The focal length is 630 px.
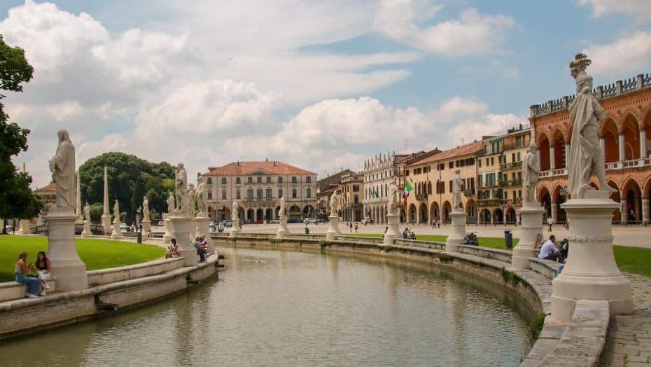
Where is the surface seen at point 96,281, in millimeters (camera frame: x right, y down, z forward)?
(-6583, 2833, 18203)

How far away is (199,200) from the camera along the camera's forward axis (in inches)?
1673

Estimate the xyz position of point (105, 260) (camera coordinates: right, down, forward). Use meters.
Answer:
(-8.59, 3.02, 24.66)

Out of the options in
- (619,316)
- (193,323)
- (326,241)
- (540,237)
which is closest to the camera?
(619,316)

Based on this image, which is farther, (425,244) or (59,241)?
(425,244)

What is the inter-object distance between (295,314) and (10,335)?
7.65 meters

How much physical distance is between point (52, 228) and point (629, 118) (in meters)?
55.9

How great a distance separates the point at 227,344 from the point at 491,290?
10997 mm

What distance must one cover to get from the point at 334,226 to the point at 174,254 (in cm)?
2418

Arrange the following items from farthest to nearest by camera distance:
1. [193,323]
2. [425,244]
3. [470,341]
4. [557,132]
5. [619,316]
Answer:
[557,132] > [425,244] > [193,323] > [470,341] > [619,316]

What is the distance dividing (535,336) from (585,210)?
3075mm

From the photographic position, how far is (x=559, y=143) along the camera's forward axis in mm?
71500

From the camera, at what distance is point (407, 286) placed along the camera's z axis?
80.2 feet

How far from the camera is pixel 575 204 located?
35.6 ft

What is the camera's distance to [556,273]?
15656 millimetres

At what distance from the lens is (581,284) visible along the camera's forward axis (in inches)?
421

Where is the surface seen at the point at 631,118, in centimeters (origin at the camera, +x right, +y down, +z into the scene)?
(2883, -610, 5950)

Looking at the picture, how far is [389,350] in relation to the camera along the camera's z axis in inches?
551

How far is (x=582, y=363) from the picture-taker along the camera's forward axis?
723 centimetres

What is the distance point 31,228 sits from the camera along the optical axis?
62.3 metres

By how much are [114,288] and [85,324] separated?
1.84 metres

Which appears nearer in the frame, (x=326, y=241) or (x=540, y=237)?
(x=540, y=237)
